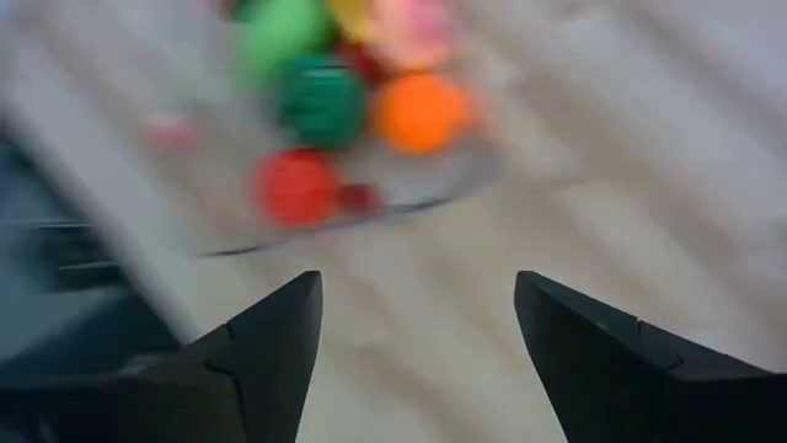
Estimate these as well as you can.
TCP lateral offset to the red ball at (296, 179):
Left by 71 mm
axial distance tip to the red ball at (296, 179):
151 mm
